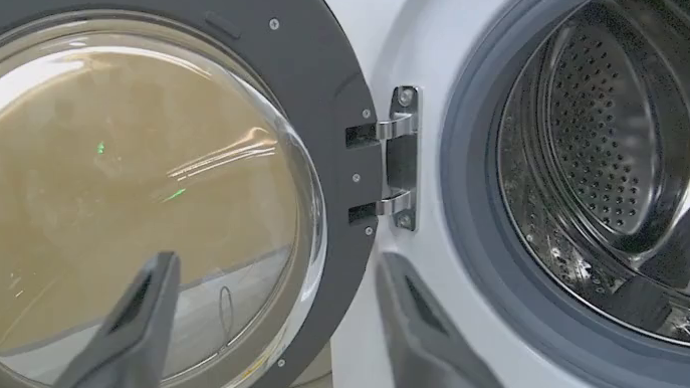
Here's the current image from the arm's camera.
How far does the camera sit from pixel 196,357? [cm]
Approximately 36.8 cm.
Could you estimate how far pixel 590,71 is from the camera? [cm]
I'd estimate 73.2 cm.
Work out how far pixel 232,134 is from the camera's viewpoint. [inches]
About 14.0 in from the camera.
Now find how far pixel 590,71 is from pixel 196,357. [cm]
Estimated: 64.4 cm.
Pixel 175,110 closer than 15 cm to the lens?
no
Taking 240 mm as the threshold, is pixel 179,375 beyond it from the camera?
yes
